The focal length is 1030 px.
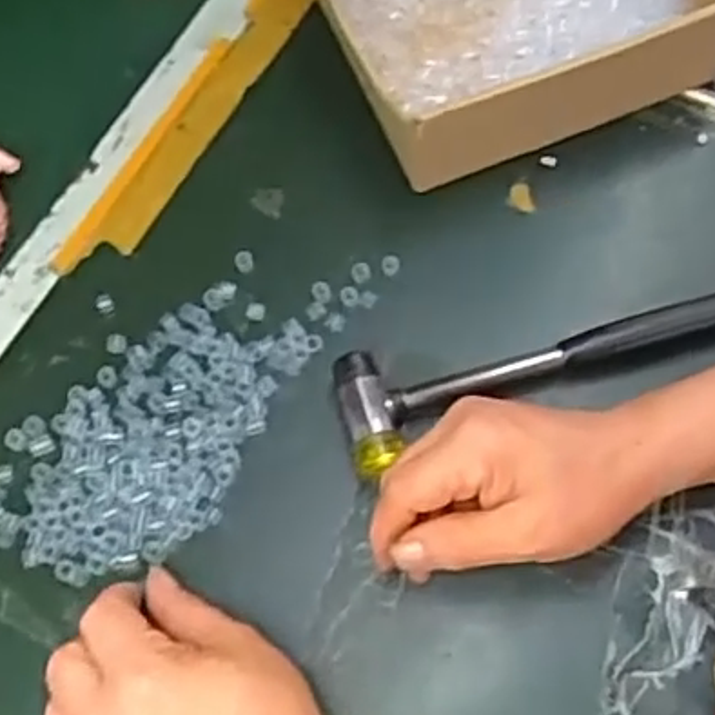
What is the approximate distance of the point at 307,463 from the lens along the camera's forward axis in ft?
1.71

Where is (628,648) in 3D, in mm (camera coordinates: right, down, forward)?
(121, 129, 465)

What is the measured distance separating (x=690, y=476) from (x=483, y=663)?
0.12m

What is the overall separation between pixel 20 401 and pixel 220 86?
218 mm

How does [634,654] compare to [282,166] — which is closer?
[634,654]

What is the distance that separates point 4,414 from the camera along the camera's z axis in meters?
0.53

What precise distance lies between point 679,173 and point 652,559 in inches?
8.59

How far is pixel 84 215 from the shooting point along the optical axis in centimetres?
59.2

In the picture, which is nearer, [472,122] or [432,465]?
[432,465]

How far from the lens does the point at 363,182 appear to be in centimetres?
58.0

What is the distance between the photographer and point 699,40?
0.54 metres

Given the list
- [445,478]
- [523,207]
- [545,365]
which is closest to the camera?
[445,478]

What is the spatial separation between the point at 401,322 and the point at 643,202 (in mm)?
152

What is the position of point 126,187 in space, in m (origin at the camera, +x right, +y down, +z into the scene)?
(-0.132, -0.098, 0.592)

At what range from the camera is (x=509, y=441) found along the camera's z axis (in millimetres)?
434

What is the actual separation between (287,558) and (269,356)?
0.10 meters

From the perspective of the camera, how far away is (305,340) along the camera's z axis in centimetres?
53.7

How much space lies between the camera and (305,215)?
563 mm

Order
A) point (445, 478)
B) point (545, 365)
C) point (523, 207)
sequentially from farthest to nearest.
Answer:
point (523, 207)
point (545, 365)
point (445, 478)

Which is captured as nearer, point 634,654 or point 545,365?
point 634,654

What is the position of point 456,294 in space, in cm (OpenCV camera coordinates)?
(5.3, -3.4, 54.8)

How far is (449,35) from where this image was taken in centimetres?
60.5

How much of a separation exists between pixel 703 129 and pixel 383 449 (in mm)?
264
